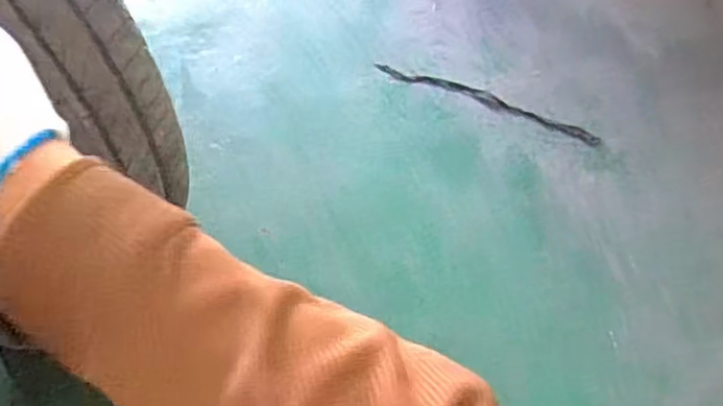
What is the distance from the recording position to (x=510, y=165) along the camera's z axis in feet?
3.35

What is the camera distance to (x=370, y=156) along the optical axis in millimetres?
1015

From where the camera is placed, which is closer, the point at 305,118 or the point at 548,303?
the point at 548,303

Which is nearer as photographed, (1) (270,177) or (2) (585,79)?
(1) (270,177)

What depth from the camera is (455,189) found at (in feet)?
3.23

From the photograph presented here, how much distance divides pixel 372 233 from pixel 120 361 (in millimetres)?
684

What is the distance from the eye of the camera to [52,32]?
1.647 ft

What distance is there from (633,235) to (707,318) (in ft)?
0.51

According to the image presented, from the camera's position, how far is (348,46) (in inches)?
45.09

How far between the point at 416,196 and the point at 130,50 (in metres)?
0.52

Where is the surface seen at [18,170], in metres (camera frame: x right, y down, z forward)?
(-0.141, -0.013, 0.278)

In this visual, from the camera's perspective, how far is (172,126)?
61.7 centimetres

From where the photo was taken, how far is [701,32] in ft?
3.67

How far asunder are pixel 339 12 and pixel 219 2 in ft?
0.71

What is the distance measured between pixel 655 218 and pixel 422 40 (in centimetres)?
48.5

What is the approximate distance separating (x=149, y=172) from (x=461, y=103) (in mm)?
606

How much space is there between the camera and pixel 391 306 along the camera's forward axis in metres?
0.92

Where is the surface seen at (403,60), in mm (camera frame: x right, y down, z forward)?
(71, -241, 1128)

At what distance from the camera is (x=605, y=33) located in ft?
3.81

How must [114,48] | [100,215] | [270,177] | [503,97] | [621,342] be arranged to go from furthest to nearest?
[503,97]
[270,177]
[621,342]
[114,48]
[100,215]

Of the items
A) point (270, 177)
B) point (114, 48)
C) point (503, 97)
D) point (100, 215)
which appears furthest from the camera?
point (503, 97)

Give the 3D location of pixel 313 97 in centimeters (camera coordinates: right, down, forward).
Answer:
(-7.7, -16.9, 107.4)
